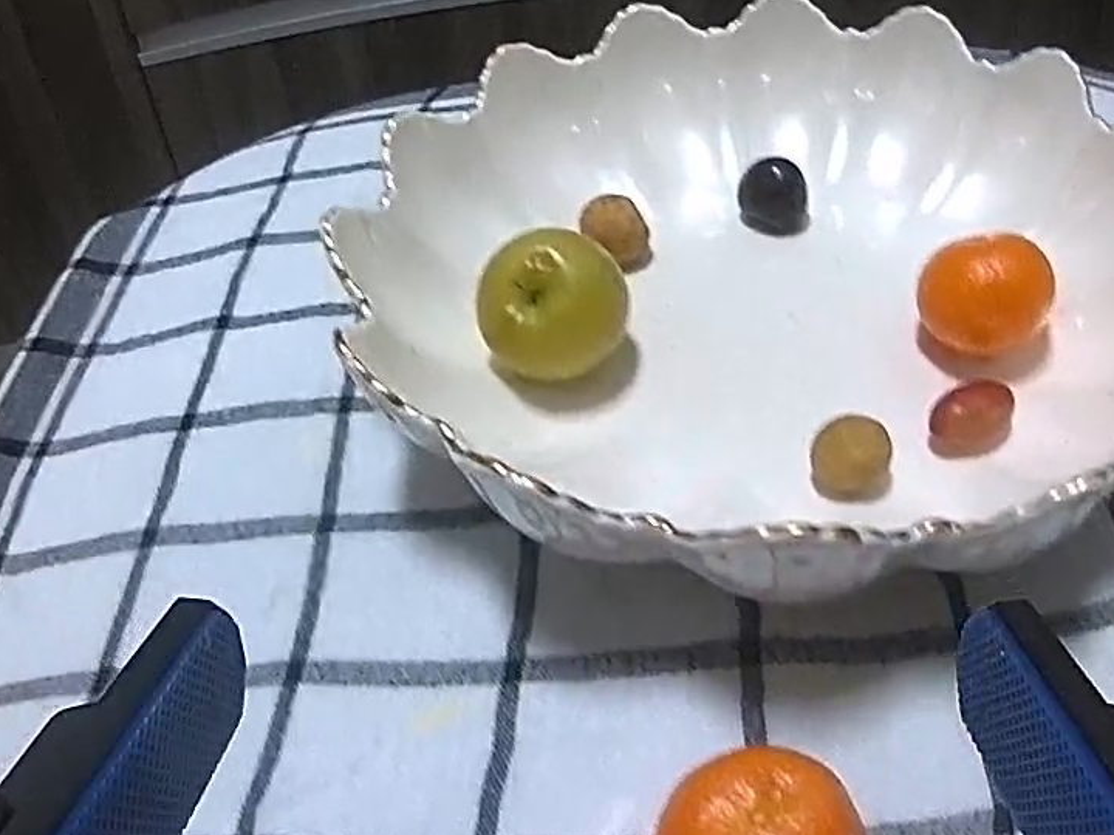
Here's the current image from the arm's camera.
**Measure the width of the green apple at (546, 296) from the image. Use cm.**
4.6 cm

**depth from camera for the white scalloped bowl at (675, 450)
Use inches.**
11.2 in

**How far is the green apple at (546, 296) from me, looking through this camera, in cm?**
28.5 cm

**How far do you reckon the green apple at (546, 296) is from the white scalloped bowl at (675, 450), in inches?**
2.4 in

